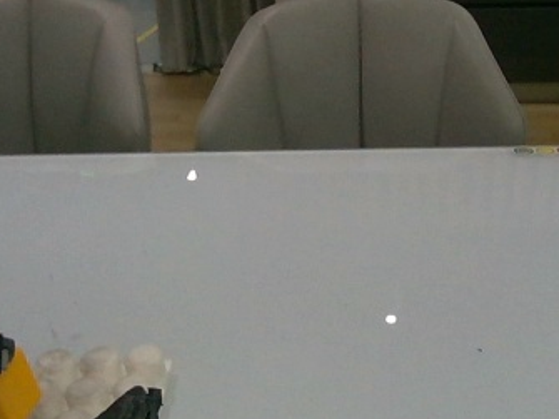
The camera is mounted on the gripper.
Q: So is point 115,386 further from the camera than 70 centimetres, would you say?
Options: Yes | No
A: No
Q: Estimate the distance from the camera to point 62,112.
Options: 106 centimetres | 218 centimetres
A: 106 centimetres
Q: Please tell me the depth of point 24,24 as seen from the camera.
Options: 159 centimetres | 106 centimetres
A: 106 centimetres
Q: Please report the distance between the lens and point 344,312.
Options: 57 centimetres | 38 centimetres | 25 centimetres | 85 centimetres
A: 57 centimetres
Q: How far off is point 297,266 from whoever took this picture?
Options: 146 centimetres | 97 centimetres | 219 centimetres | 64 centimetres
A: 64 centimetres
Q: From the camera, how far is point 137,122?
Options: 179 centimetres | 100 centimetres
A: 100 centimetres
